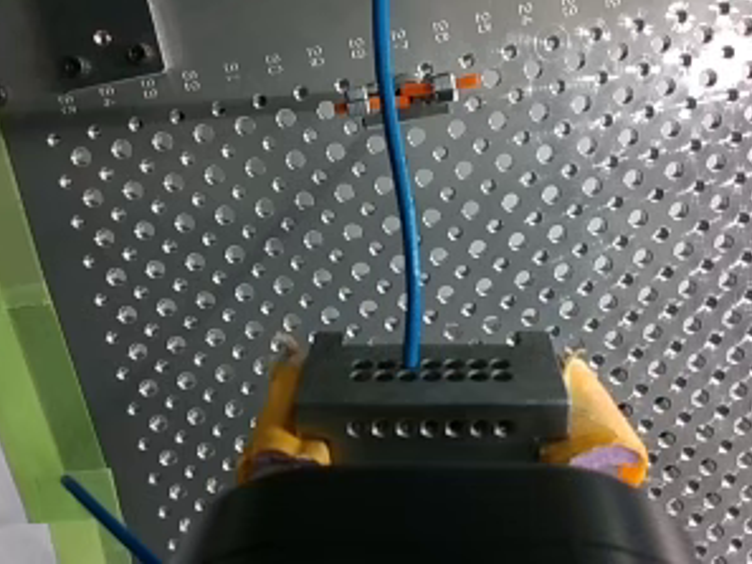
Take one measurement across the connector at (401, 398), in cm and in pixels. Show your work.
Physical size ≈ 4.1 cm
Edge pixels: (297, 398), (565, 398)
Size in the image = 565 - 297 = 268 px
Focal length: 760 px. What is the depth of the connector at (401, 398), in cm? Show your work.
Distance from the camera = focal length · physical size / size in the image = 760 · 4.1 / 268 = 11.6 cm
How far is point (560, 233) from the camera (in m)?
0.38
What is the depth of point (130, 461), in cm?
40.4
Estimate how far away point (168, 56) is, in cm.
35.7
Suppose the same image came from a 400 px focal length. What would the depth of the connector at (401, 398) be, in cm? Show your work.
Distance from the camera = focal length · physical size / size in the image = 400 · 4.1 / 268 = 6.1 cm
